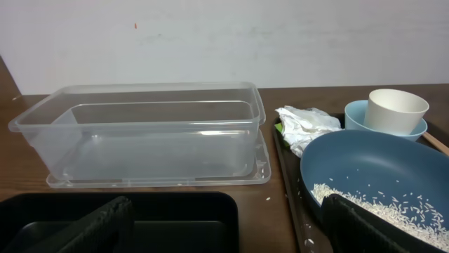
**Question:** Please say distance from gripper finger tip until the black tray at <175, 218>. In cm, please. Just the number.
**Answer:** 19.9

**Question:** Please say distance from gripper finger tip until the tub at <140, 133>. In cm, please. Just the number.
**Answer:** 21.2

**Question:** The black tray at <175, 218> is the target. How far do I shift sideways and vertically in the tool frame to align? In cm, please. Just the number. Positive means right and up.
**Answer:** -6.0, -14.4

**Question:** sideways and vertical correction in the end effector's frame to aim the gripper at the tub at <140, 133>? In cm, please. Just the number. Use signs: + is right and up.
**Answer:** -10.4, -5.8

